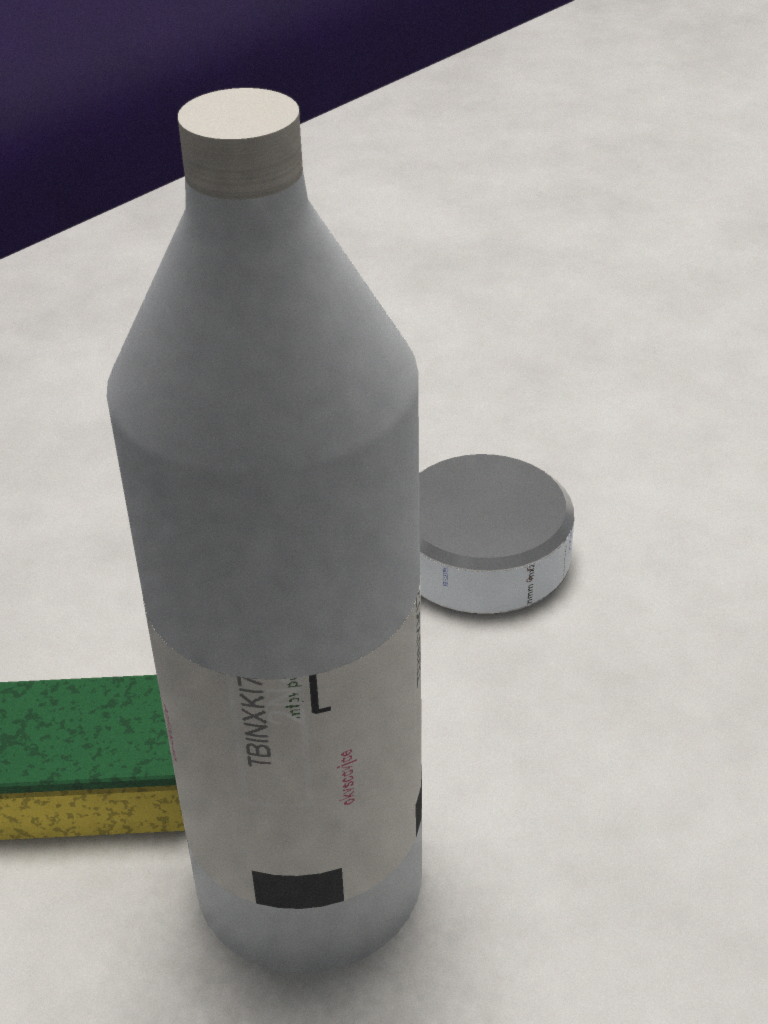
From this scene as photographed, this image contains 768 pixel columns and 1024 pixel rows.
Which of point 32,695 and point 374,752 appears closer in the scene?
point 374,752

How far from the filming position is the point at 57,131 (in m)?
1.017

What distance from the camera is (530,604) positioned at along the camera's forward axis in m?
0.652

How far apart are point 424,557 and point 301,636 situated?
24.3 centimetres

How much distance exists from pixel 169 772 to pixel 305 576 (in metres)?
0.183

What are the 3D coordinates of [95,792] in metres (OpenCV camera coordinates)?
(-0.112, 0.109, 0.543)

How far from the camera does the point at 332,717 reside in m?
0.428

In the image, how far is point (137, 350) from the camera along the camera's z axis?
1.230 ft

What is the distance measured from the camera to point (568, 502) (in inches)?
26.10

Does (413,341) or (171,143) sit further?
(171,143)

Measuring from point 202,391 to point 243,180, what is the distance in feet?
0.180

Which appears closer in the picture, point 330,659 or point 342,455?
point 342,455

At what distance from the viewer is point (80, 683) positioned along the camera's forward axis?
577mm

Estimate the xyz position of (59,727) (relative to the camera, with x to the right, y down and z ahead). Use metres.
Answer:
(-0.129, 0.086, 0.559)

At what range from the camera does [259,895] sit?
1.589ft

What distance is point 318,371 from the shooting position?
14.25 inches

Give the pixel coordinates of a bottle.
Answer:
[278,550]
